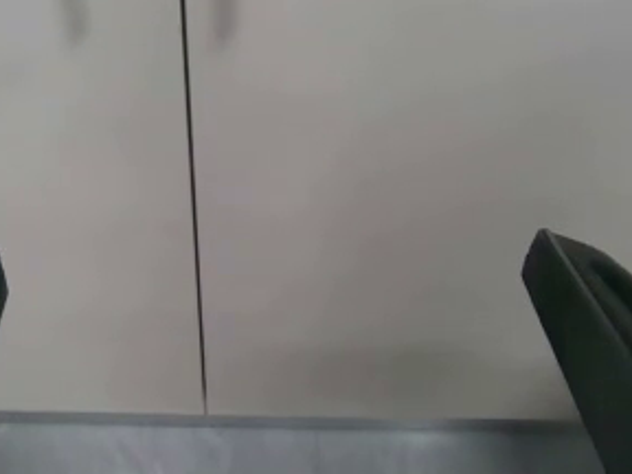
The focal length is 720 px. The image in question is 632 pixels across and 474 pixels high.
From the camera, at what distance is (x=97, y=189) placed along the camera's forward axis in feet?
1.45

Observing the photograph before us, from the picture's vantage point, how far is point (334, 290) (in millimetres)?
537

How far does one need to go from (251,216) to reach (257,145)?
0.06 metres

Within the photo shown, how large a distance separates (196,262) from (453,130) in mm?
191

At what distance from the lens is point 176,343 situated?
1.865ft

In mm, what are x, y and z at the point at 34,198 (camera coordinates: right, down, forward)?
(-179, -25, 442)

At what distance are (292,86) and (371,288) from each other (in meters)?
0.19

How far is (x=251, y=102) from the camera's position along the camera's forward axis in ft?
1.34

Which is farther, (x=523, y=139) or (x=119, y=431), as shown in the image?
(x=119, y=431)

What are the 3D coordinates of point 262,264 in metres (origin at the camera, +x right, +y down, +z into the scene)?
(-0.039, 0.019, 0.509)

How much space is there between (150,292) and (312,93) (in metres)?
0.20

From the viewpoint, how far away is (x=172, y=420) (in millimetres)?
763

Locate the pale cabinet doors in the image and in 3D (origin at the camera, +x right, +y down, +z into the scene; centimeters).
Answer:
(393, 174), at (4.6, -3.8, 45.8)

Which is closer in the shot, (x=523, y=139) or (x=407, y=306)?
(x=523, y=139)

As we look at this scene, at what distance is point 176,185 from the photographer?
44.7 cm

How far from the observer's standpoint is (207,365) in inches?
23.39

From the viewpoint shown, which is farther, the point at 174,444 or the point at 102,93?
the point at 174,444

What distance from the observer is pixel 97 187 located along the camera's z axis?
441 mm
